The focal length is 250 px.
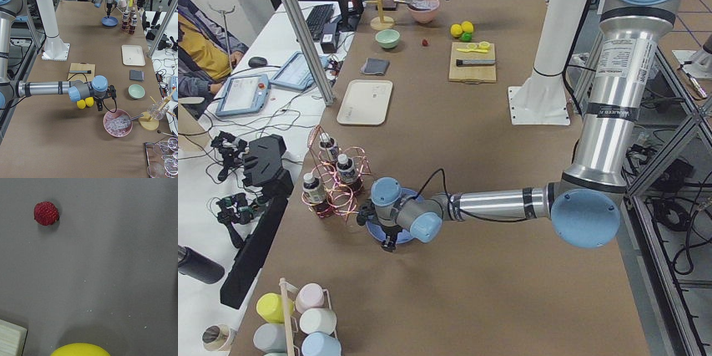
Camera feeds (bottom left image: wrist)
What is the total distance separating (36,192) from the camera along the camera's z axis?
36.3 centimetres

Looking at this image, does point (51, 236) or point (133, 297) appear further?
point (51, 236)

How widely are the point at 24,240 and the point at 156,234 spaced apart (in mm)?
183

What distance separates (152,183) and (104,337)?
20.7cm

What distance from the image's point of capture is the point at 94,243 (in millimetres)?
336

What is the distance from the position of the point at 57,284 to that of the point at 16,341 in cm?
8.9

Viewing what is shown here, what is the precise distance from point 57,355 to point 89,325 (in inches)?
2.33

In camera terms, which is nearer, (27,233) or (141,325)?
(141,325)

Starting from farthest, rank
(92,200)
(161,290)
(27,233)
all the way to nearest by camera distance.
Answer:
(27,233), (92,200), (161,290)

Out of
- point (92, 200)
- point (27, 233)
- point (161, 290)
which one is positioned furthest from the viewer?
point (27, 233)

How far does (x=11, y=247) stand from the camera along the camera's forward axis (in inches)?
14.75

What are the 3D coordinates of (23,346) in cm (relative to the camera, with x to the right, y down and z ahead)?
(-8.8, 10.9, 36.2)

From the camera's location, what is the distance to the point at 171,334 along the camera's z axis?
0.303 meters

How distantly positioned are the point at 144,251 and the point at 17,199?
0.197 metres

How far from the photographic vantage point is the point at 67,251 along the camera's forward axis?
348 millimetres

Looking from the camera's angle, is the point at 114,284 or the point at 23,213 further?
the point at 23,213

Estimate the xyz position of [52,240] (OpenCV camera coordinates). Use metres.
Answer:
(-0.050, -0.036, 0.355)

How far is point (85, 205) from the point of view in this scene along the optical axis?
340 millimetres

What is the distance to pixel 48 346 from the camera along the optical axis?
13.94 inches

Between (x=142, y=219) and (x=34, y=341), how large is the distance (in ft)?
0.722

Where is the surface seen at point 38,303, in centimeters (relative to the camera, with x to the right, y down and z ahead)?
(-6.9, 4.9, 36.0)

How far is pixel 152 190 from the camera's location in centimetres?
31.2

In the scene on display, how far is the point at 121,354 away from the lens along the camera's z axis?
322 mm
